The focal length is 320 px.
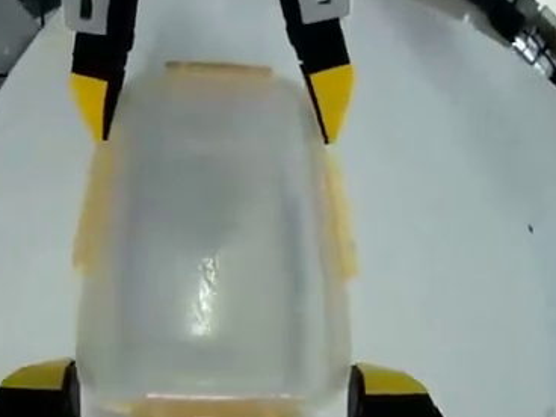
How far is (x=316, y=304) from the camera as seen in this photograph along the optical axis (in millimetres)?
173

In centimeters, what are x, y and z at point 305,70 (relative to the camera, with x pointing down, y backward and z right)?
(-6.1, -13.2, 1.5)

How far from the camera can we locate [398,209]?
0.247m

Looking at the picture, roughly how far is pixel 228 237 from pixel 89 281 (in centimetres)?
8.6

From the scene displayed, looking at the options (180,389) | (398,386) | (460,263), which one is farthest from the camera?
(460,263)

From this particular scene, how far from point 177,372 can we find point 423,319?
175mm

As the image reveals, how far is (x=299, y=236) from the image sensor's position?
18.9cm

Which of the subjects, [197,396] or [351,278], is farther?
[351,278]

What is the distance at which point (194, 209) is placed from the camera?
0.182m

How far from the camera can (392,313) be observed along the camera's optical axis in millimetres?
207

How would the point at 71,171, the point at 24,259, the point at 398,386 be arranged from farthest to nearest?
the point at 71,171
the point at 24,259
the point at 398,386

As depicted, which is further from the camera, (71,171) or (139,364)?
(71,171)

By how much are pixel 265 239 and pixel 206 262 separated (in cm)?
3.6

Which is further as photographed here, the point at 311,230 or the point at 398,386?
the point at 311,230

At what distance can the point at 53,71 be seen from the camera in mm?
240

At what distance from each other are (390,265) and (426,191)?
8.6 centimetres

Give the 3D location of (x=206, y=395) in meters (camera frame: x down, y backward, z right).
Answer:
(0.094, -0.139, -0.032)

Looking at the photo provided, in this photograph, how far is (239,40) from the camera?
303 millimetres

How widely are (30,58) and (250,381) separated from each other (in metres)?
0.373

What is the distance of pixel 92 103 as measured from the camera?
0.131 metres

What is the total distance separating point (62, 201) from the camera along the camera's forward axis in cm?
18.6

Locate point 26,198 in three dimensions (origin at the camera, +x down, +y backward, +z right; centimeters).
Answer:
(-1.0, -18.0, -18.0)

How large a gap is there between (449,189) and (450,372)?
16.0 centimetres
